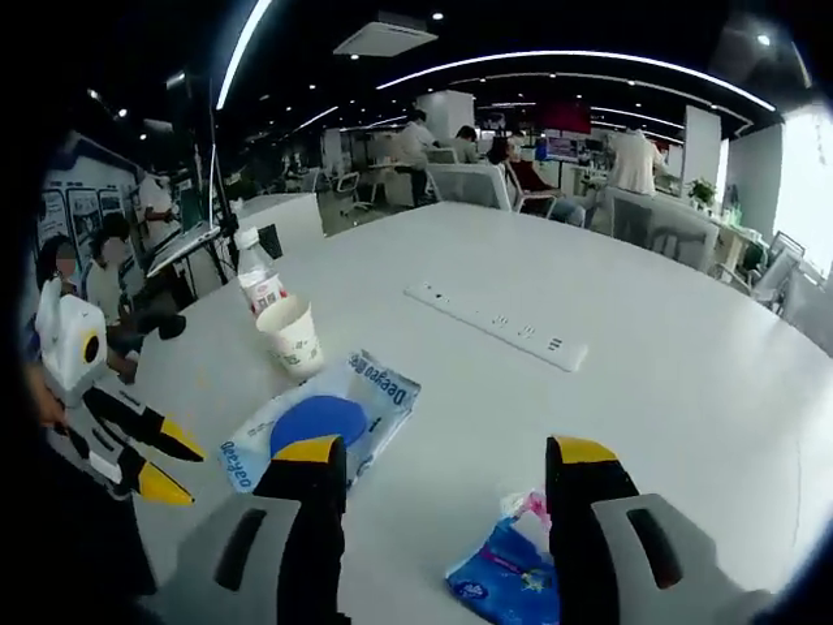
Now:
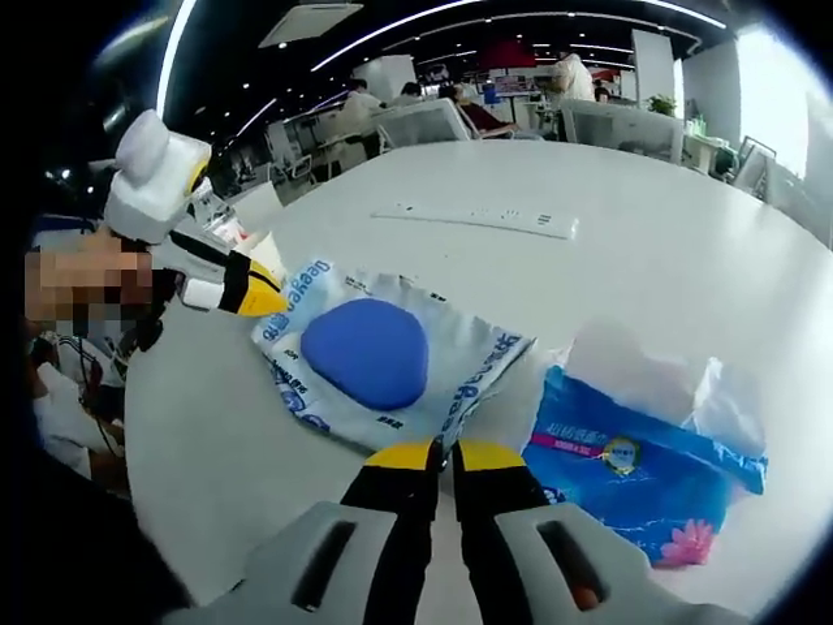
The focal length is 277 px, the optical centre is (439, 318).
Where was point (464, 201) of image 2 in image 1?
[489, 299]
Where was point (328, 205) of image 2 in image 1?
[363, 256]
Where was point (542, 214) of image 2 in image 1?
[555, 337]
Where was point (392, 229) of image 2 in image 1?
[417, 316]
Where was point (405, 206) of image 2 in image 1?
[434, 291]
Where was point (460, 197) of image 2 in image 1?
[486, 293]
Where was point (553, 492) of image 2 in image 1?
[480, 587]
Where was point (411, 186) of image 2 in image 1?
[445, 263]
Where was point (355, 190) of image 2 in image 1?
[392, 247]
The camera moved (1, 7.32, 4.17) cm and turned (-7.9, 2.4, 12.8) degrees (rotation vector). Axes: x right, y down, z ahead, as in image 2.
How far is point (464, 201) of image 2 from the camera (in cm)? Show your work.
Match in image 1: (489, 299)
Lens distortion: too large to triangulate
Depth ≈ 39.3 cm
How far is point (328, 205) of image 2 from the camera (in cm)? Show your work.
Match in image 1: (363, 256)
Lens distortion: too large to triangulate
Depth ≈ 55.2 cm
